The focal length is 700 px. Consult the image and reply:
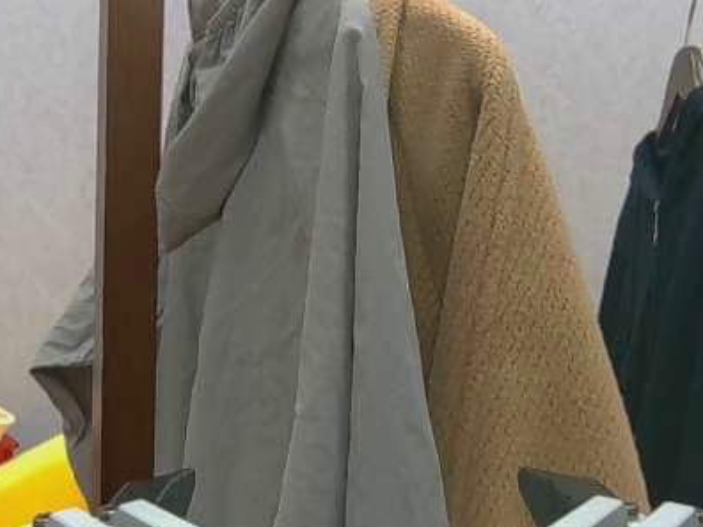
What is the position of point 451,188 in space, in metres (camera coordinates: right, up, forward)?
(0.048, 0.035, 0.344)

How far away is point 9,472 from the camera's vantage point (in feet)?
5.352

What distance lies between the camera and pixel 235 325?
1.305 feet

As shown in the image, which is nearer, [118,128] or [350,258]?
[350,258]

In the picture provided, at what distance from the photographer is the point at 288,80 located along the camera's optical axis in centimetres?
37.5

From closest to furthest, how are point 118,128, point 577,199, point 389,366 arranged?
1. point 389,366
2. point 118,128
3. point 577,199

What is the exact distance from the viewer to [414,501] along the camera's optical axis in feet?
0.861

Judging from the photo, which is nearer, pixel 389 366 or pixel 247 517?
pixel 389 366

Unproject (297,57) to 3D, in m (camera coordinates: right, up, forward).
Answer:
(-0.028, 0.106, 0.369)

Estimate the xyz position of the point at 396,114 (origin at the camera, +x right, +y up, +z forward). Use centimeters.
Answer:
(2.4, 8.1, 39.0)

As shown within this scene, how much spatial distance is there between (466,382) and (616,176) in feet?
5.324

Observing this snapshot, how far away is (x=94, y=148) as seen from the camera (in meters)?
2.057

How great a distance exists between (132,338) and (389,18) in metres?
0.257

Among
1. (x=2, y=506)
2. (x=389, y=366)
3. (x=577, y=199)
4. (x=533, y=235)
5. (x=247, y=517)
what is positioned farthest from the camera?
(x=577, y=199)

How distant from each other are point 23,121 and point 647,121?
63.65 inches

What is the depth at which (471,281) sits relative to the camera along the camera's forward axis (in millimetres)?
320

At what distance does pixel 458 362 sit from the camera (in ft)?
1.044

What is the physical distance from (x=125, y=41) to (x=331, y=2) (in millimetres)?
187

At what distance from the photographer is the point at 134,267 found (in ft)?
1.515

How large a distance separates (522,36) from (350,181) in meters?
1.846

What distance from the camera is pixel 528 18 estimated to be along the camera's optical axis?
77.90 inches

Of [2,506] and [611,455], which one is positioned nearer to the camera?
[611,455]

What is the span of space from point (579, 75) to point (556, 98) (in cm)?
7.8
